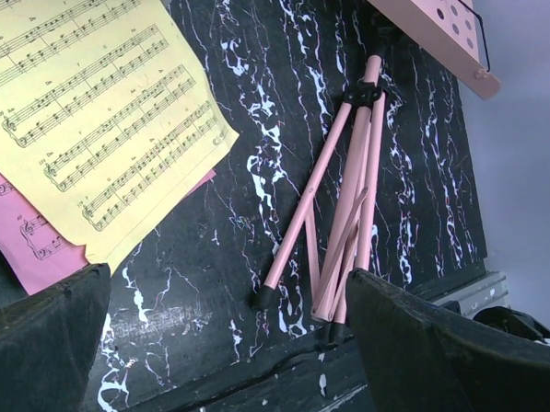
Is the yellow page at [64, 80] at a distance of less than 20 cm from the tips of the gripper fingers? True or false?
false
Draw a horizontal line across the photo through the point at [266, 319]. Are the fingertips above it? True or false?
True.
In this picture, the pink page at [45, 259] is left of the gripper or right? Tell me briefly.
Left, I think.
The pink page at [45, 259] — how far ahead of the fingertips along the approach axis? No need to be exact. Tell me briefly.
8 cm.
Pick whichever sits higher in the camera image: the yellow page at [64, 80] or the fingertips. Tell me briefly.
The yellow page at [64, 80] is higher in the camera image.
